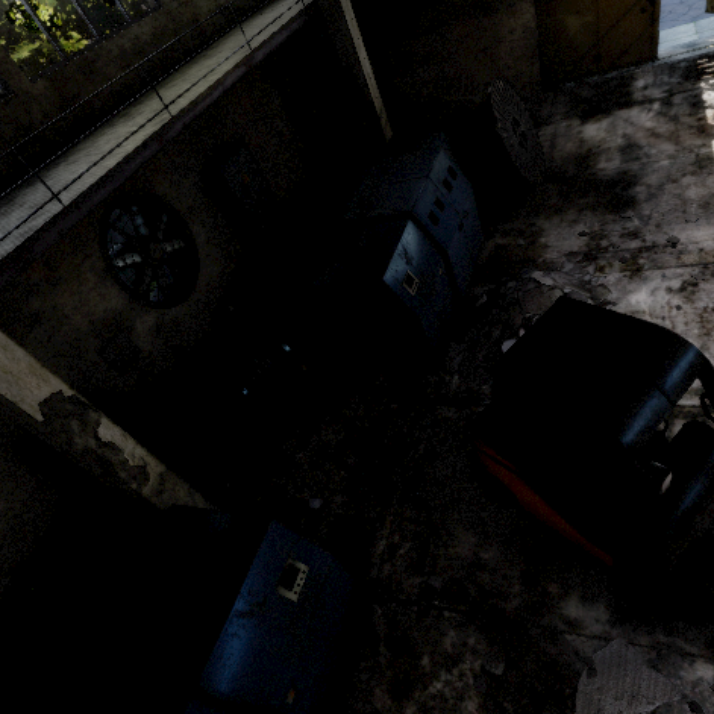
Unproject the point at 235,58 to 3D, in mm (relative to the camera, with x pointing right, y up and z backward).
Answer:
(-2015, 5030, -9029)

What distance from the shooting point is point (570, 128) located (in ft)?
38.0

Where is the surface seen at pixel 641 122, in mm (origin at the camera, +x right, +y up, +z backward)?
(6182, 4974, -10556)

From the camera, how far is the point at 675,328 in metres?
6.41

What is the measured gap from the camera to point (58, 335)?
8299 millimetres

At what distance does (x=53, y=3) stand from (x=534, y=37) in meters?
13.6

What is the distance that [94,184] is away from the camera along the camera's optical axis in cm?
631

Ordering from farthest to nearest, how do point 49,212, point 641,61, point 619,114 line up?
point 641,61 → point 619,114 → point 49,212

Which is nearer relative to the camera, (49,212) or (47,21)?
(49,212)

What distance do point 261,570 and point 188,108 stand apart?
6.65m

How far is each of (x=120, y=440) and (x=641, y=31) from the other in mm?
14567

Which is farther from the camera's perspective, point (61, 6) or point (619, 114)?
point (61, 6)

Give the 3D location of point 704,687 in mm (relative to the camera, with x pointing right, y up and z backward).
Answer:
(2961, -2821, -3670)

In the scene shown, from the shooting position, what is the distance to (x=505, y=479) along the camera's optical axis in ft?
16.4

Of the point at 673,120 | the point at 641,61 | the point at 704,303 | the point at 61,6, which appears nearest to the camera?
the point at 704,303

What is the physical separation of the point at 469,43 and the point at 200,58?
698cm

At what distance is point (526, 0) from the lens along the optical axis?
40.4 feet

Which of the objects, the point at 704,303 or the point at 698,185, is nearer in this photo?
the point at 704,303

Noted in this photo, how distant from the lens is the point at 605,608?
14.3 ft

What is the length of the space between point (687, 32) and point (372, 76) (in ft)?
30.9

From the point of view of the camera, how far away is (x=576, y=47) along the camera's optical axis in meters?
12.8

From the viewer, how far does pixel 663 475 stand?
308cm

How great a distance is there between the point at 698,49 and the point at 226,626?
15585 mm
